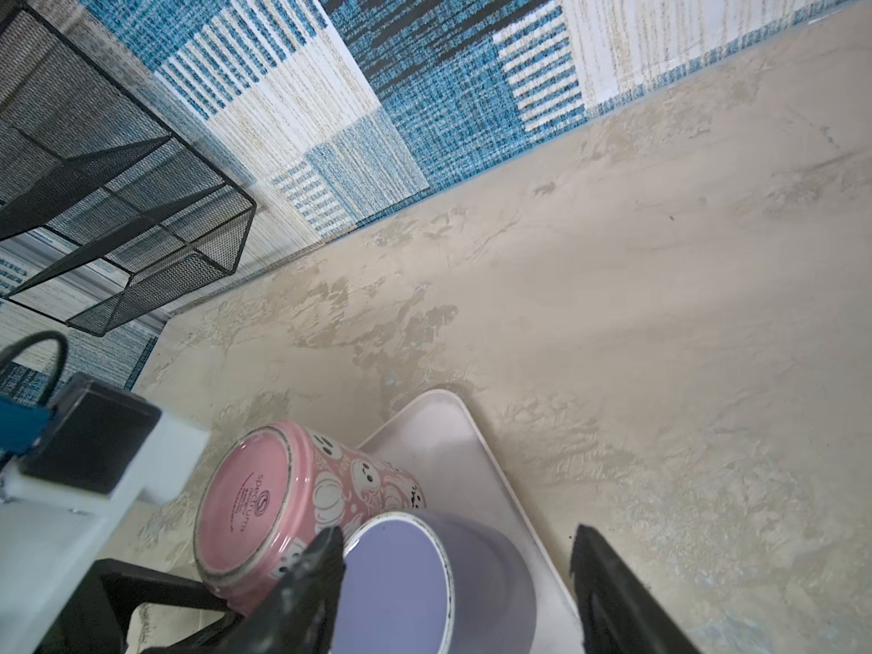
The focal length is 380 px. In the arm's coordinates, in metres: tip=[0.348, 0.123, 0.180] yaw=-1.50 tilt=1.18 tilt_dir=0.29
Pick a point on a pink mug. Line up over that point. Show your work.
Pink mug: pixel (292, 483)
Where the gripper would land: (597, 606)
Offset right in the picture: about -0.116 m
Offset up in the picture: about 0.046 m
Picture right, in the arm's axes = (cos(yaw), sin(yaw)) = (cos(-1.50), sin(-1.50)) = (0.071, -0.997)
Picture up, in the arm's axes = (-sin(yaw), cos(yaw)) = (0.997, 0.071)
Move = offset right * picture right + offset up * picture up = -0.116 * (0.071, -0.997) + 0.046 * (0.997, 0.071) = (0.038, 0.119) m
Goal = tip + move = (0.348, 0.123) + (0.038, 0.119) = (0.386, 0.242) m
Length of the move = sqrt(0.038^2 + 0.119^2) = 0.125 m
Already lined up (within 0.02 m)? 0.125 >= 0.02, so no
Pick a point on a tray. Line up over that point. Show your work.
Tray: pixel (432, 441)
Where the gripper would land: (597, 606)
Offset right in the picture: about -0.103 m
Offset up in the picture: about 0.108 m
Picture right, in the arm's axes = (cos(yaw), sin(yaw)) = (cos(-1.50), sin(-1.50)) = (0.071, -0.997)
Picture up, in the arm's axes = (-sin(yaw), cos(yaw)) = (0.997, 0.071)
Move = offset right * picture right + offset up * picture up = -0.103 * (0.071, -0.997) + 0.108 * (0.997, 0.071) = (0.100, 0.110) m
Goal = tip + move = (0.348, 0.123) + (0.100, 0.110) = (0.448, 0.233) m
Length of the move = sqrt(0.100^2 + 0.110^2) = 0.149 m
Already lined up (within 0.02 m)? 0.149 >= 0.02, so no
